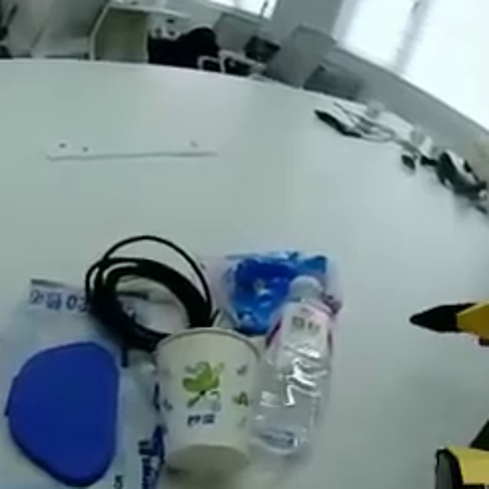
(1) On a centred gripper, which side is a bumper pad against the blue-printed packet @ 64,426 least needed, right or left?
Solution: right
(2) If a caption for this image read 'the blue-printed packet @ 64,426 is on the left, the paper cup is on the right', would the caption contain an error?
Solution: no
